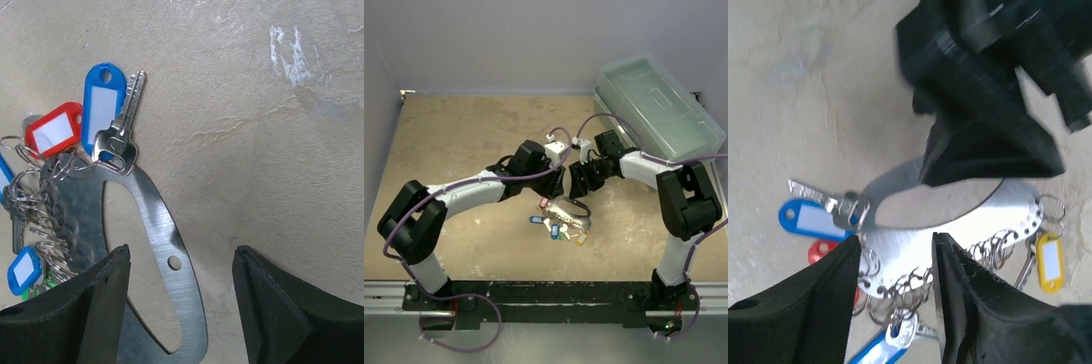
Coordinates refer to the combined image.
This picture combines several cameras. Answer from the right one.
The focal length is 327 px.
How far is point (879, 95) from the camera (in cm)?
21.8
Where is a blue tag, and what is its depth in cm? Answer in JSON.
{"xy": [807, 220], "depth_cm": 20.4}
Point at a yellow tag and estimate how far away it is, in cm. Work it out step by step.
Pixel: (1049, 262)
Edge pixels: (1046, 231), (1054, 293)
Size in pixels = √((1054 − 1046)² + (293 − 231)²) = 63 px
True size ≈ 5.1 cm
Depth = focal length × true size ÷ size in pixels = 327 × 5.1 ÷ 63 = 26.5 cm
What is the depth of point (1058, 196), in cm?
26.2
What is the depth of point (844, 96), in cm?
21.2
